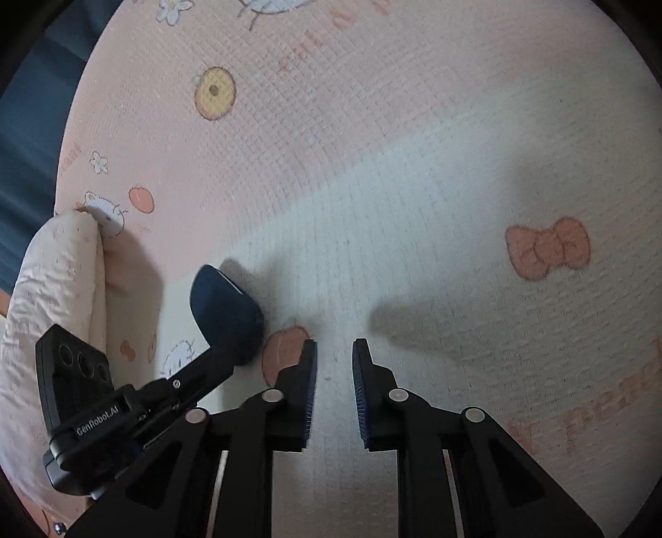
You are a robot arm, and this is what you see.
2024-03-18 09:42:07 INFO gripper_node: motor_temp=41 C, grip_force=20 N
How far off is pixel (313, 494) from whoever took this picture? roughly 13.0 centimeters
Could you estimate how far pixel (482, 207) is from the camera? roughly 13.4 centimeters
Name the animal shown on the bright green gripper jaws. The gripper jaws are black, and no animal is shown on them.
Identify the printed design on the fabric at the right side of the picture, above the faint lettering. It is a reddish-pink bow.
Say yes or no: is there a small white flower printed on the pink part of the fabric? Yes, there is.
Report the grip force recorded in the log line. The recorded grip force is 20 N.
